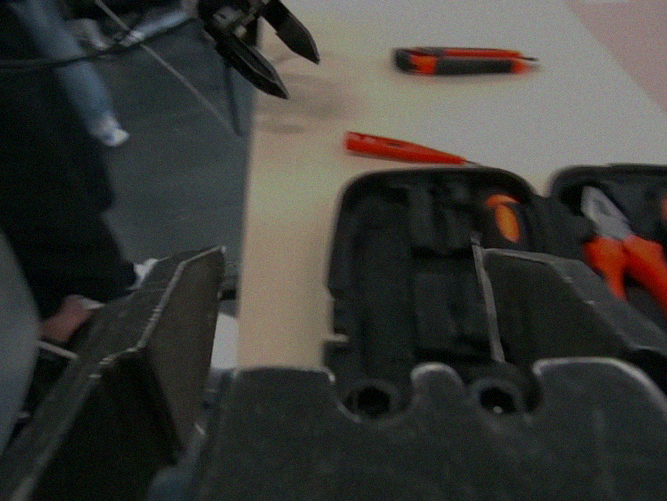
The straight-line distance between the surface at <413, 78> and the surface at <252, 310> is 12.2 inches.
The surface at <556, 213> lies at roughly 10.9 inches from the camera.
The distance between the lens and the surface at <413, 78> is 17.5 inches.
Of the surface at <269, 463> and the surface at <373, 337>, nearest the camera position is the surface at <269, 463>.
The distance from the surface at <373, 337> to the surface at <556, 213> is 5.9 inches.
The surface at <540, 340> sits 3.1 inches from the camera.
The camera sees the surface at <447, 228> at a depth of 11.4 inches.
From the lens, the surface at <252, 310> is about 11.2 inches away.
